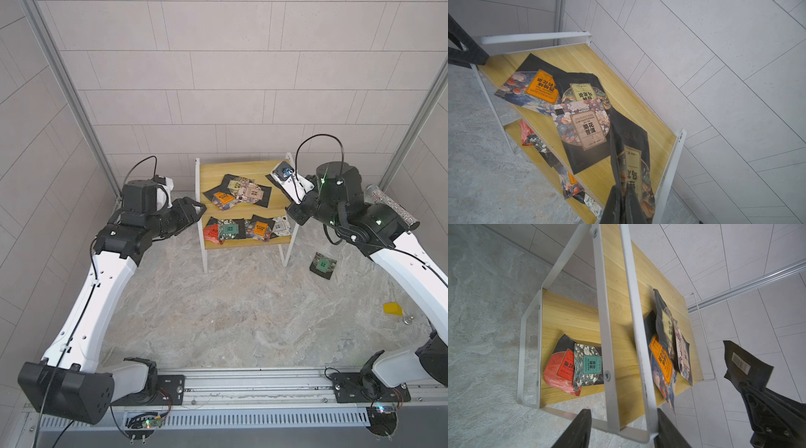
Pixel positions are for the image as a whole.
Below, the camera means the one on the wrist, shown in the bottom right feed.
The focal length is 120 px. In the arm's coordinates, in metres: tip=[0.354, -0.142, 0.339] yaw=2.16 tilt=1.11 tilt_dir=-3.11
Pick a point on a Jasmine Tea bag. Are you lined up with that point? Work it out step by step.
Jasmine Tea bag: pixel (591, 365)
Spot straight below the gripper: (621, 412)
Offset right in the picture ~ 0.066 m (as if seen from straight overhead; perspective puts the point's pixel left of the landing spot)
Offset up in the picture ~ 0.066 m
Picture right, in the arm's axes = (cos(yaw), sin(yaw)) = (cos(2.16), sin(2.16)) = (-0.556, 0.831)
Picture up, in the arm's axes = (-sin(yaw), cos(yaw)) = (-0.831, -0.556)
Move = offset right * picture right + offset up * picture up = 0.066 * (-0.556, 0.831) + 0.066 * (-0.831, -0.556) = (-0.092, 0.018) m
Goal = tip + move = (0.354, -0.142) + (-0.092, 0.018) = (0.262, -0.124) m
Distance to move = sqrt((-0.092)**2 + 0.018**2) = 0.094 m
Lined up (within 0.02 m)? 0.094 >= 0.02, so no
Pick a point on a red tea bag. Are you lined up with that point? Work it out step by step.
Red tea bag: pixel (558, 371)
Spot straight below the gripper: (621, 412)
Offset right in the picture ~ 0.006 m (as if seen from straight overhead; perspective puts the point's pixel left of the landing spot)
Offset up in the picture ~ 0.048 m
Picture right, in the arm's axes = (cos(yaw), sin(yaw)) = (cos(2.16), sin(2.16)) = (-0.556, 0.831)
Picture up, in the arm's axes = (-sin(yaw), cos(yaw)) = (-0.831, -0.556)
Move = offset right * picture right + offset up * picture up = 0.006 * (-0.556, 0.831) + 0.048 * (-0.831, -0.556) = (-0.043, -0.022) m
Goal = tip + move = (0.354, -0.142) + (-0.043, -0.022) = (0.311, -0.164) m
Distance to move = sqrt((-0.043)**2 + (-0.022)**2) = 0.048 m
Lined up (within 0.02 m)? 0.048 >= 0.02, so no
